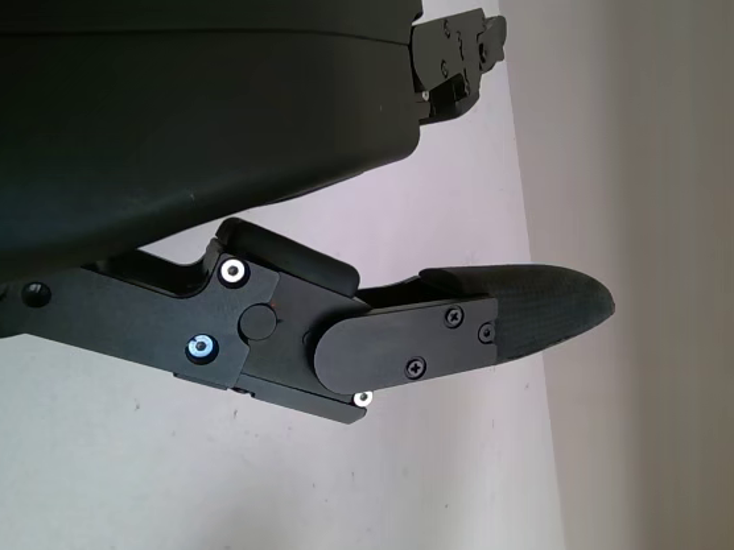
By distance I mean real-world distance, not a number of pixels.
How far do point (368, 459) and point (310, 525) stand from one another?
0.037 m

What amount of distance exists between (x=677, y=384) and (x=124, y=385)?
345 mm

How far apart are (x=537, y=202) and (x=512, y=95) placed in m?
0.072

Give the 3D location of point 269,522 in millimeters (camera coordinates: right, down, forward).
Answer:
(-32, 83, 175)

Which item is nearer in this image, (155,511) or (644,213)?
(155,511)

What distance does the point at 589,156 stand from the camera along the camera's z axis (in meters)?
0.325

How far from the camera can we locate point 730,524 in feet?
1.168

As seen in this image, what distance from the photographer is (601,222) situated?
33.3cm

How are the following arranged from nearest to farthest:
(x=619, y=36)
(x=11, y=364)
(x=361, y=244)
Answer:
(x=11, y=364) < (x=361, y=244) < (x=619, y=36)

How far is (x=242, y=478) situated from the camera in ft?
0.547

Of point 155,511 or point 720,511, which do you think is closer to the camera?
point 155,511

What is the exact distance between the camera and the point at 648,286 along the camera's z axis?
0.333 metres

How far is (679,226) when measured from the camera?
312 millimetres

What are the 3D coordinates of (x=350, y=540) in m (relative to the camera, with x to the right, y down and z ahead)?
(-0.006, 0.105, 0.205)

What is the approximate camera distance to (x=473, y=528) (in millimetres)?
281

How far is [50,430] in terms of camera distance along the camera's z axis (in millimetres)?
125

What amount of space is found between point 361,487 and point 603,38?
11.17 inches

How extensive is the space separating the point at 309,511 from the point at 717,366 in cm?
28.2

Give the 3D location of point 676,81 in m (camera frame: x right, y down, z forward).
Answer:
(0.177, -0.111, 0.289)

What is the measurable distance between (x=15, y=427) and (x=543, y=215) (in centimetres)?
31.1

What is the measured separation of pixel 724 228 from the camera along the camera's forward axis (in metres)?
0.297

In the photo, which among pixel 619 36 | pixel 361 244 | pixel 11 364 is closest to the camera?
pixel 11 364

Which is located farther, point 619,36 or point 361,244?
point 619,36
